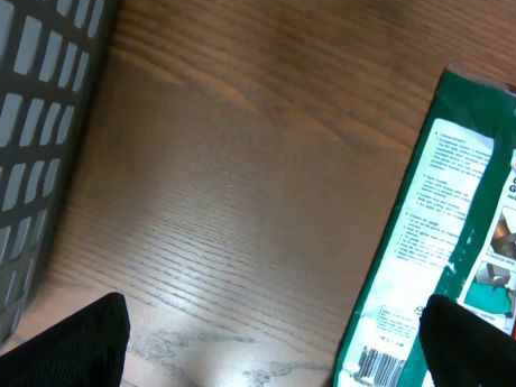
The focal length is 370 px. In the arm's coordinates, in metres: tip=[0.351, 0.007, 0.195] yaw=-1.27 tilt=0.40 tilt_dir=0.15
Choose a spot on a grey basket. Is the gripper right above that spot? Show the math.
Grey basket: pixel (8, 38)
Spot straight below the gripper: (255, 210)
Gap right in the image ≈ -0.107 m
Gap up in the image ≈ 0.091 m
Image right, in the arm's axes = (cos(yaw), sin(yaw)) = (cos(-1.27), sin(-1.27)) = (0.296, -0.955)
Image up, in the arm's axes = (-sin(yaw), cos(yaw)) = (0.955, 0.296)
Move = gap right × image right + gap up × image up = -0.107 × (0.296, -0.955) + 0.091 × (0.955, 0.296) = (0.055, 0.129) m
Goal = tip + move = (0.351, 0.007) + (0.055, 0.129) = (0.406, 0.136) m
Distance to move = √(0.055² + 0.129²) = 0.140 m
Lined up (within 0.02 m)? 0.140 ≥ 0.02, so no
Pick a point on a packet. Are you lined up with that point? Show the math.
Packet: pixel (495, 163)
Spot straight below the gripper: (255, 210)
Gap right in the image ≈ 0.191 m
Gap up in the image ≈ 0.040 m
Image right, in the arm's axes = (cos(yaw), sin(yaw)) = (cos(-1.27), sin(-1.27)) = (0.296, -0.955)
Image up, in the arm's axes = (-sin(yaw), cos(yaw)) = (0.955, 0.296)
Move = gap right × image right + gap up × image up = 0.191 × (0.296, -0.955) + 0.040 × (0.955, 0.296) = (0.095, -0.171) m
Goal = tip + move = (0.351, 0.007) + (0.095, -0.171) = (0.446, -0.164) m
Distance to move = √(0.095² + (-0.171)²) = 0.196 m
Lined up (within 0.02 m)? 0.196 ≥ 0.02, so no
